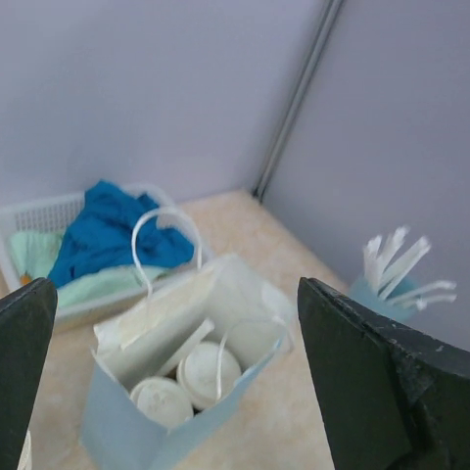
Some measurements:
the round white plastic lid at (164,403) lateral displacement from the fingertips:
14 mm left
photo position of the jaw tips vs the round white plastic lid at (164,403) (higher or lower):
higher
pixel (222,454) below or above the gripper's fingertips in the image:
below
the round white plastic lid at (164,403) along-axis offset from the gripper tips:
92 mm
